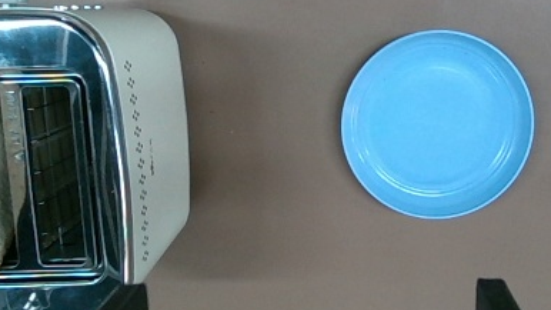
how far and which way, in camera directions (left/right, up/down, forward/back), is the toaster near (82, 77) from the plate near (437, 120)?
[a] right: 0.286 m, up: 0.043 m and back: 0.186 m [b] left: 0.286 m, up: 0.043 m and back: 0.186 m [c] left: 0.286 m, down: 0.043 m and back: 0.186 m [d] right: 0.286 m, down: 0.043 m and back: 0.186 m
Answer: b
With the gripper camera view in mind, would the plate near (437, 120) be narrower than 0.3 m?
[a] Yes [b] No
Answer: a
